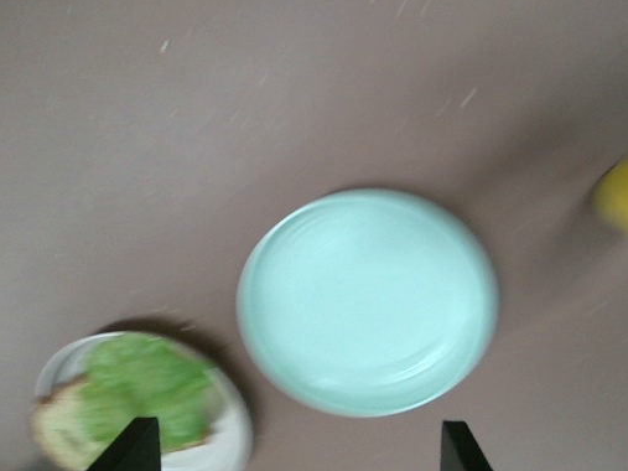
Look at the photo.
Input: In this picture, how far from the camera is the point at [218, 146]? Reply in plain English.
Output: The point at [218, 146] appears at a camera distance of 0.381 m.
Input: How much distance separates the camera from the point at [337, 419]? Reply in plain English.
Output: The distance between the lens and the point at [337, 419] is 0.451 m.
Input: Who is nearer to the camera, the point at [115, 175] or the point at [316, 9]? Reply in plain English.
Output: In the comparison between the point at [115, 175] and the point at [316, 9], the closer to the camera is the point at [316, 9].
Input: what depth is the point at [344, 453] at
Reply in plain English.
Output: The point at [344, 453] appears at a camera distance of 0.463 m.
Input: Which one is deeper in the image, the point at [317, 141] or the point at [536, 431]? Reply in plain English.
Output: Depth comparison of the point at [536, 431] and the point at [317, 141]: the farther is the point at [536, 431].
